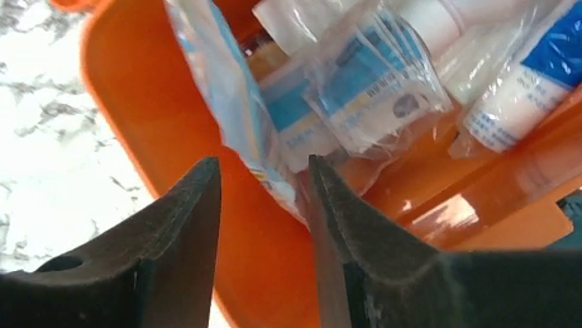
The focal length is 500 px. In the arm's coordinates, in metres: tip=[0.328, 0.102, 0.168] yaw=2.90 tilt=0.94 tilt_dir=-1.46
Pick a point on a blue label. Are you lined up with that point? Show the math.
Blue label: at (581, 38)
Where the gripper would land, going straight down: (355, 141)
Offset right in the image ≈ 0.094 m
Offset up in the image ≈ 0.045 m
Image right, in the arm's axes = (cos(yaw), sin(yaw)) = (cos(2.90), sin(2.90)) = (-0.971, 0.239)
Image up, in the arm's axes = (-sin(yaw), cos(yaw)) = (-0.239, -0.971)
Move = offset right * image right + offset up * image up = 0.094 * (-0.971, 0.239) + 0.045 * (-0.239, -0.971) = (-0.102, -0.021) m
Target = tip + move = (0.328, 0.102) + (-0.102, -0.021) = (0.226, 0.081) m
Length of the move = sqrt((-0.102)^2 + (-0.021)^2) = 0.104 m
Lined up (within 0.02 m)? 0.104 >= 0.02, so no
